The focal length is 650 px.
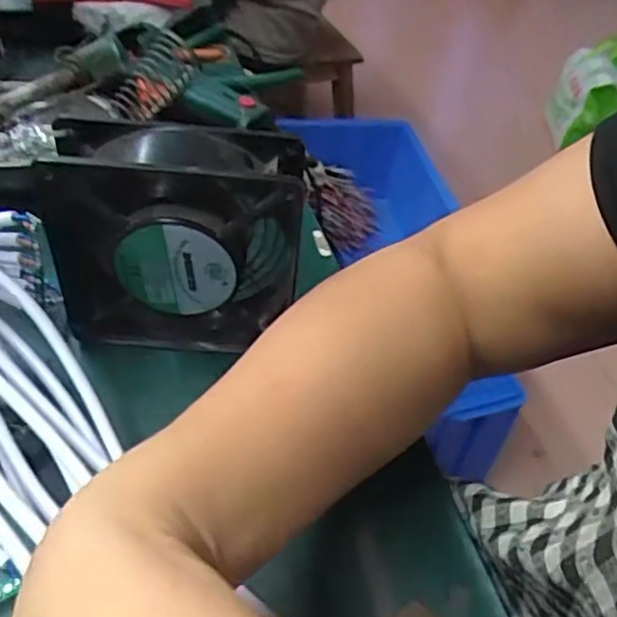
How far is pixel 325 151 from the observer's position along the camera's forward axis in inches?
49.08

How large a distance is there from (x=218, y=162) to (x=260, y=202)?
0.026m

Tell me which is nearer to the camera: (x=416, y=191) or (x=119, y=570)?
(x=119, y=570)

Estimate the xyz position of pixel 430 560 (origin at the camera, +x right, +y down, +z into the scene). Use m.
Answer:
(0.054, 0.112, 0.291)

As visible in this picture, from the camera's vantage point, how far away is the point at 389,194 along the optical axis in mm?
1376

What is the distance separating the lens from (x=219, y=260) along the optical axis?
31.5 cm

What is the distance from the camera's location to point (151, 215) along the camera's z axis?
0.306m

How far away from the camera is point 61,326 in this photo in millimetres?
346

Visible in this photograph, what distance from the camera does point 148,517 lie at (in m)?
0.165

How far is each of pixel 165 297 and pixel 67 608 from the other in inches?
8.47

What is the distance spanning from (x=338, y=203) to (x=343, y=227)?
1.77 inches

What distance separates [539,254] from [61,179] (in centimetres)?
20.3

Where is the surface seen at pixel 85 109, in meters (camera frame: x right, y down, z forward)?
(-0.167, -0.149, 0.489)

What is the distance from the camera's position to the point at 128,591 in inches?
5.42

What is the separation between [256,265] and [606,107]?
85.64 inches

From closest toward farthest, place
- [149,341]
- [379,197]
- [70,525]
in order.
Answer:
[70,525] < [149,341] < [379,197]

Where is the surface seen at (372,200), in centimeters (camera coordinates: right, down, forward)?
(12.9, -21.9, 132.2)

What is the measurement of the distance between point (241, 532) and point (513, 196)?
0.183 m

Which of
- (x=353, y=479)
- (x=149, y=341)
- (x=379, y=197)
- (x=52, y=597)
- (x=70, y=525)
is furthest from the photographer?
(x=379, y=197)

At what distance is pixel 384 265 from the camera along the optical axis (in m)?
0.297

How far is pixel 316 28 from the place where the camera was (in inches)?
49.45

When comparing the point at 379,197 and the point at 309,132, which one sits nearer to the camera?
the point at 309,132
